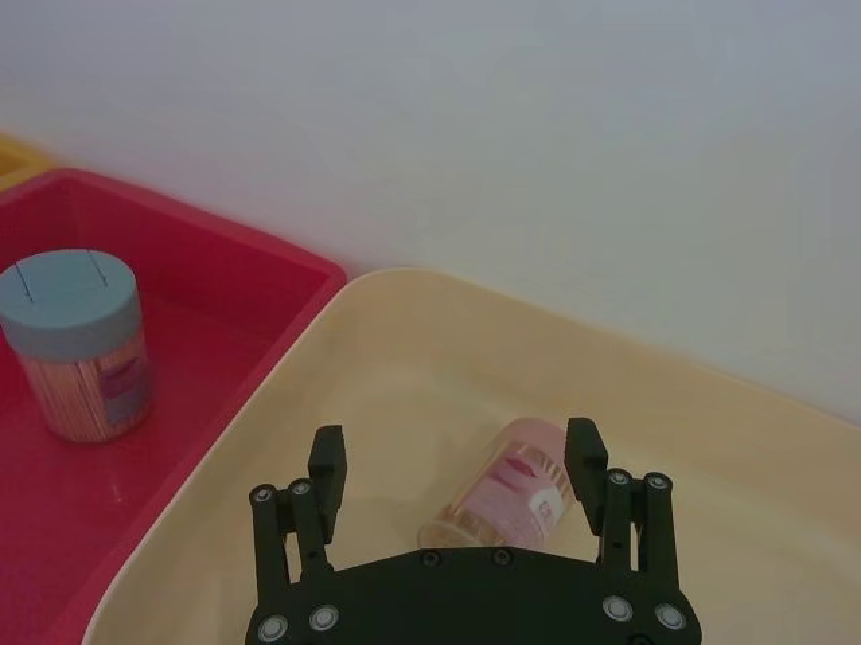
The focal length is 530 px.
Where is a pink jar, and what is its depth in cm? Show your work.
Location: (510, 496)
Edges: (476, 474), (549, 535)
Span in the image = √((549 − 476)² + (535 − 474)²) = 95 px
Real span ≈ 4.1 cm
Depth = focal length × real span ÷ span in the image = 530 × 4.1 ÷ 95 = 22.9 cm
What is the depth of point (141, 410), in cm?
26.0
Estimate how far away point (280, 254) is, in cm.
28.2
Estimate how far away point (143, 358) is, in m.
0.246
